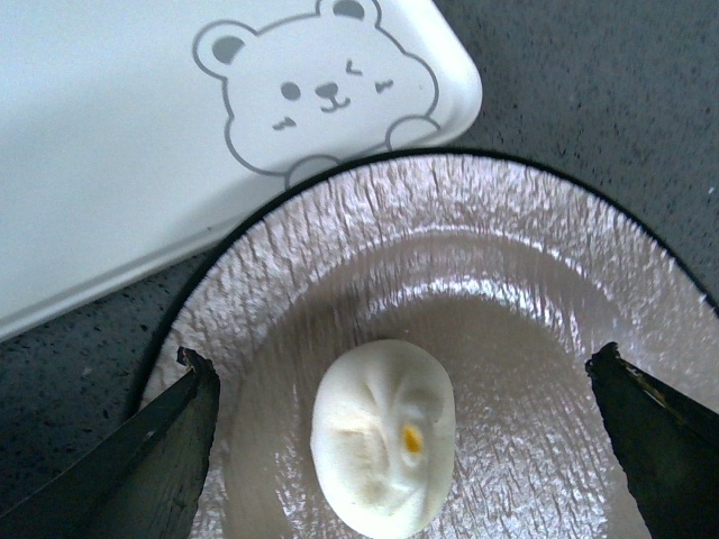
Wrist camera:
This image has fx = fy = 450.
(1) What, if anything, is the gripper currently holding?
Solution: Nothing
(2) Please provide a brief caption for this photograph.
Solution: Pale bun-like item on a shiny dish
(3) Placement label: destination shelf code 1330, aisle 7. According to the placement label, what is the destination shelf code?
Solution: The destination shelf code is 1330.
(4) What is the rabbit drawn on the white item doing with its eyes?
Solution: The drawing shows a bear rather than a rabbit, and it appears to be winking.
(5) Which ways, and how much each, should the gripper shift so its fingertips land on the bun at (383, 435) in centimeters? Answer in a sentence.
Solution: It needs 0 cm to the left, 4 cm down and 1 cm forward.
